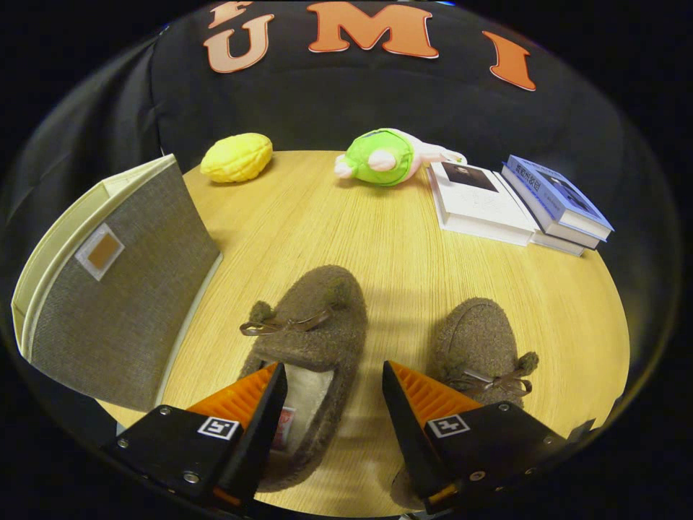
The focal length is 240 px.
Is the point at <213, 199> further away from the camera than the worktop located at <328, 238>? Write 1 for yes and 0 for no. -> 1
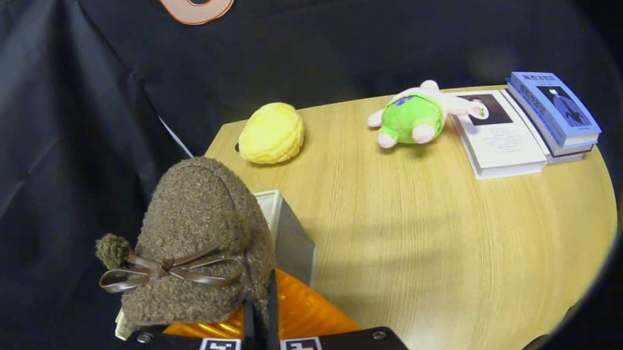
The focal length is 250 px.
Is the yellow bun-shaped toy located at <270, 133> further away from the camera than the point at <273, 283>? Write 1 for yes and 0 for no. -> 1
